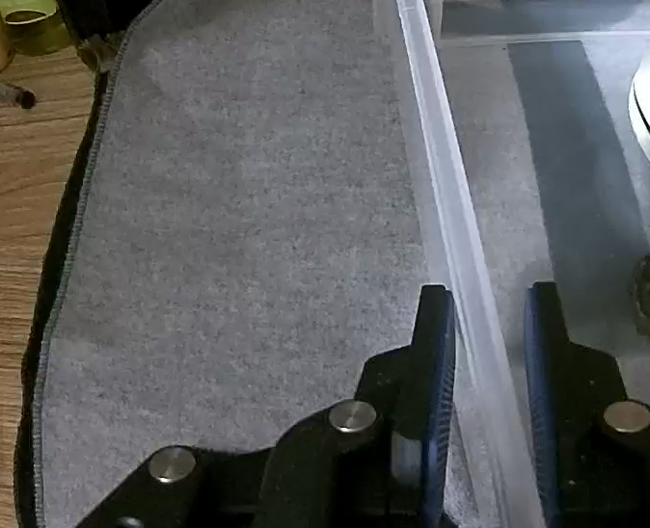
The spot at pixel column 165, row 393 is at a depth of 6.7 inches.
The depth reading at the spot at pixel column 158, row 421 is 6.5 inches.
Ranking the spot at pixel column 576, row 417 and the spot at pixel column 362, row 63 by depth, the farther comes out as the spot at pixel column 362, row 63.
